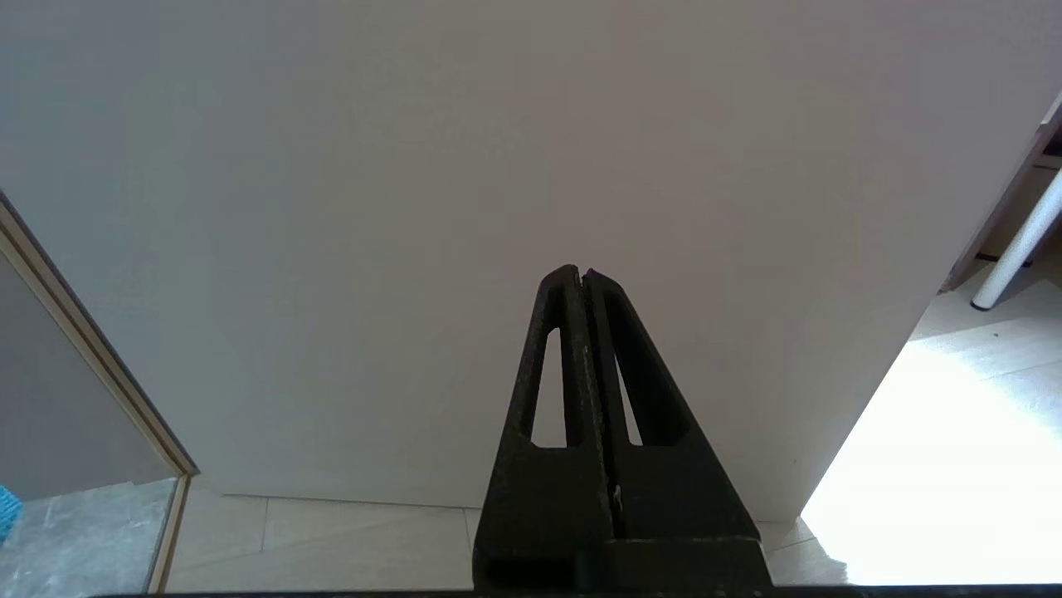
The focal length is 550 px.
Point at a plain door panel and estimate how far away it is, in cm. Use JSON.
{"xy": [498, 167], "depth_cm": 47.8}
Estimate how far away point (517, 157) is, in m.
0.470
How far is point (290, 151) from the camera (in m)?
0.479
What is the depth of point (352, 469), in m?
0.826
